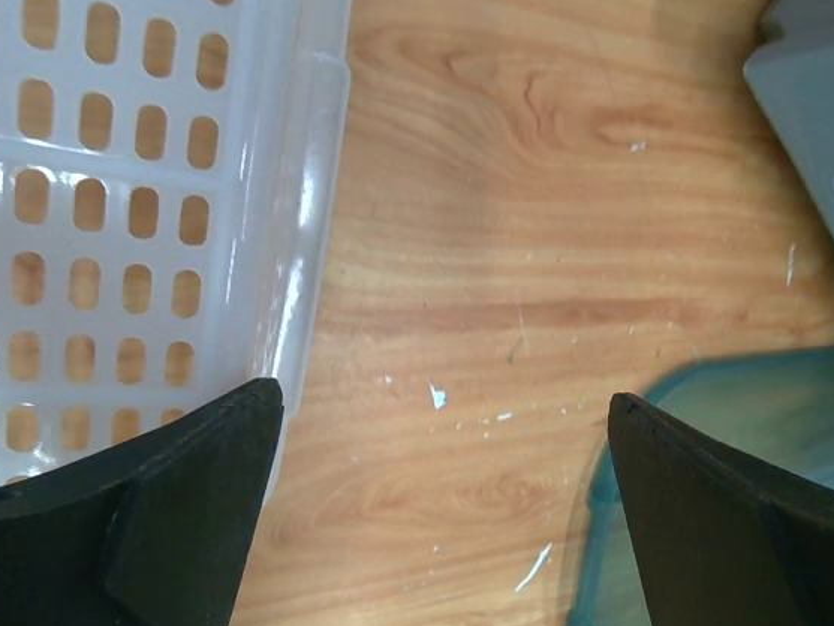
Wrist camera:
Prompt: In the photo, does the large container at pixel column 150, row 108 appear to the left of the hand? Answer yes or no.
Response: yes

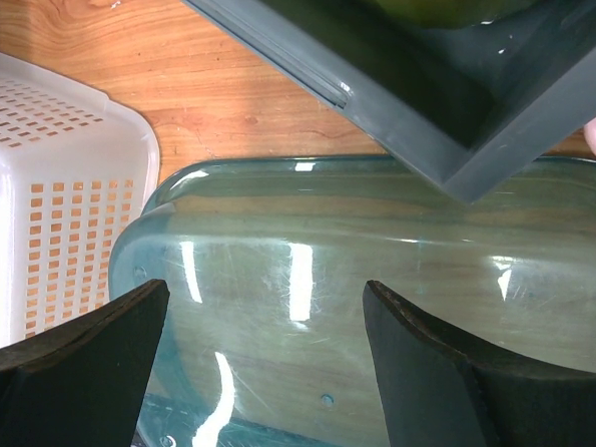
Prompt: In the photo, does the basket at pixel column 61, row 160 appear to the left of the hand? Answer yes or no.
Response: yes

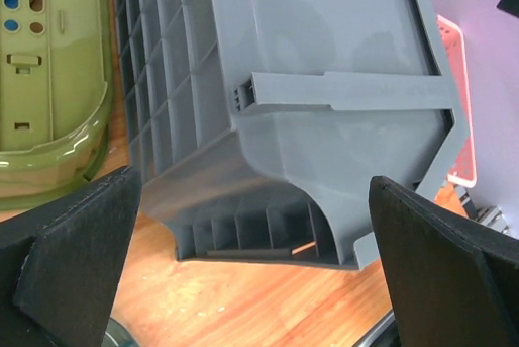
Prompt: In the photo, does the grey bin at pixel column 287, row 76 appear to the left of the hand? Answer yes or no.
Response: no

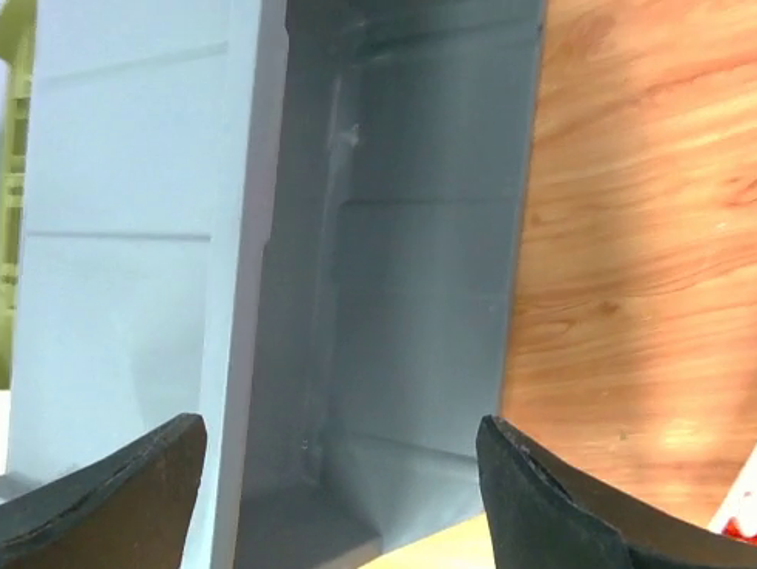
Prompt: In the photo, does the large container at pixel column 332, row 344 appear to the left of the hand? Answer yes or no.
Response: yes

